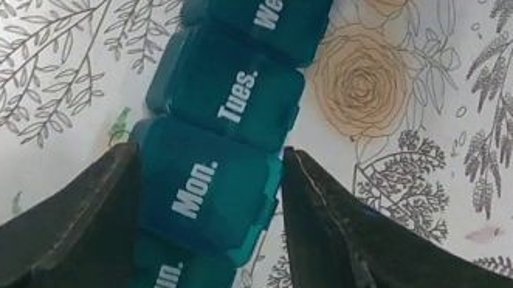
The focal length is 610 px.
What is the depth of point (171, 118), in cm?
16.5
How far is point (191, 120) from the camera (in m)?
0.17
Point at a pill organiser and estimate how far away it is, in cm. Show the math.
Pixel: (225, 89)
Opposite edges: (171, 39), (303, 78)
Apparent span = √((303 − 171)² + (78 − 39)²) = 138 px
True span ≈ 4.0 cm
Distance = focal length × true span / apparent span = 610 × 4.0 / 138 = 17.7 cm
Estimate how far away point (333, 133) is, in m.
0.21
